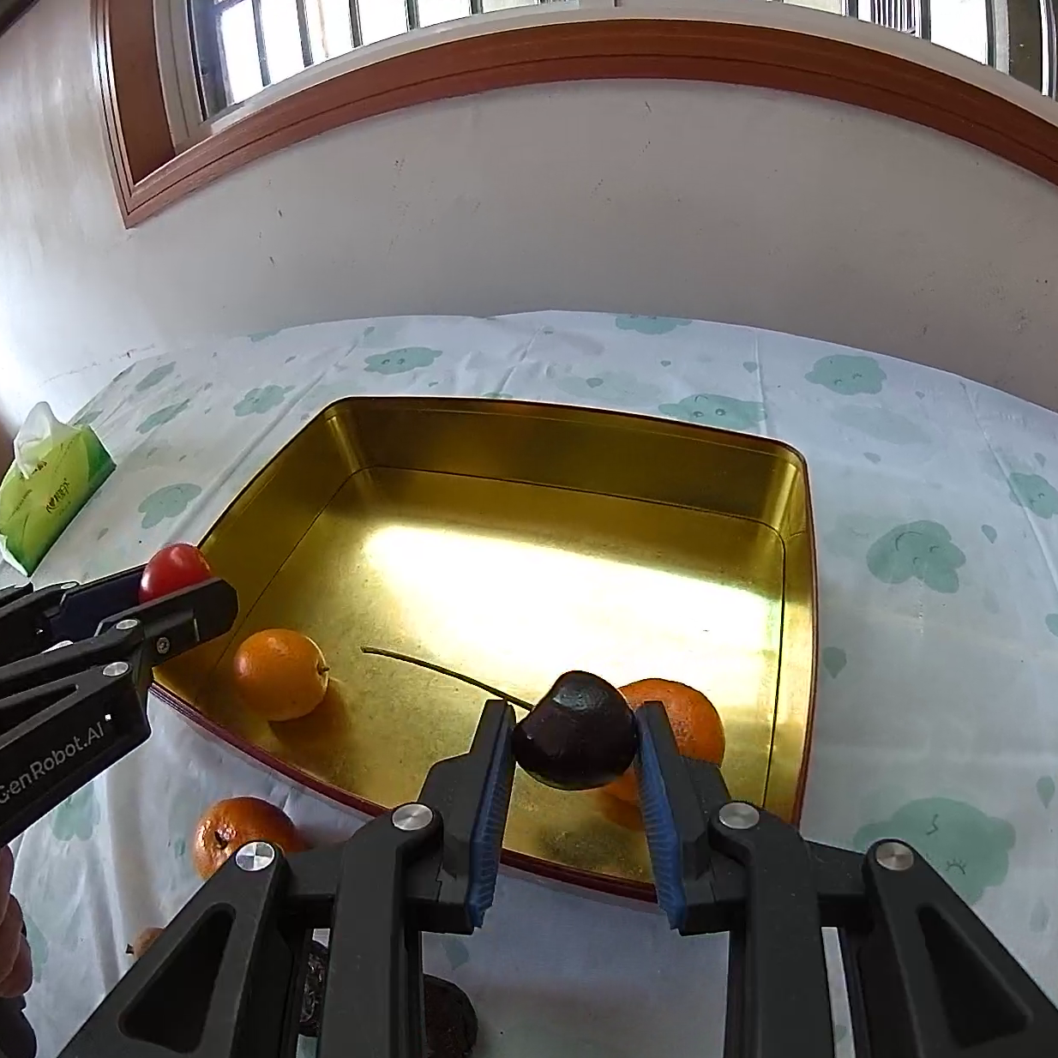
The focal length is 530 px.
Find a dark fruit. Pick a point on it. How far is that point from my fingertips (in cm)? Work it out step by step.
Where the fingertips would meet: at (576, 727), depth ~ 12.9 cm
Dark fruit: at (577, 736), depth ~ 10.7 cm
Forward = object depth - fingertip depth = 10.7 - 12.9 = -2.2 cm
Right of the fingertips ~ 0.0 cm
Down from the fingertips ~ -0.4 cm
Distance = sqrt(forward**2 + right**2 + down**2) = sqrt((-2.2)**2 + 0.0**2 + (-0.4)**2) = 2.2 cm
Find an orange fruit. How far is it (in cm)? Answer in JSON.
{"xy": [277, 667], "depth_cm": 16.9}
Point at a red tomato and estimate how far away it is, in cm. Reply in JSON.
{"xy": [177, 567], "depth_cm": 14.1}
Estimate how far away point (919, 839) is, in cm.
14.0
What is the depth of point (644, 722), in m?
0.110
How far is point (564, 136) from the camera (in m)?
0.373
